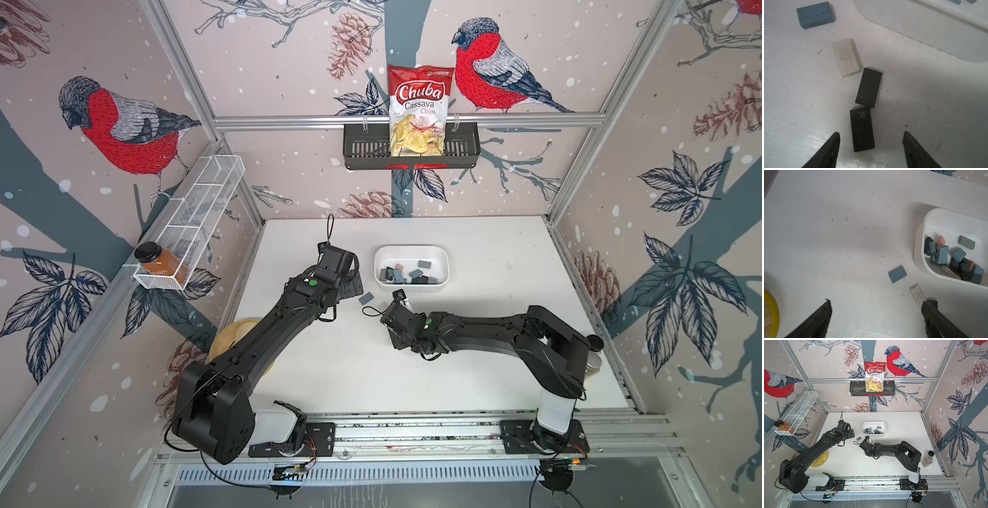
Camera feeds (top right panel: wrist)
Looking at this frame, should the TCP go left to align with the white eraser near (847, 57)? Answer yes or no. Yes
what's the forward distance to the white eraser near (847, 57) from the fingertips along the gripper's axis 6.1 cm
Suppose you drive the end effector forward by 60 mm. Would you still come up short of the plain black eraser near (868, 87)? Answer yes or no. No
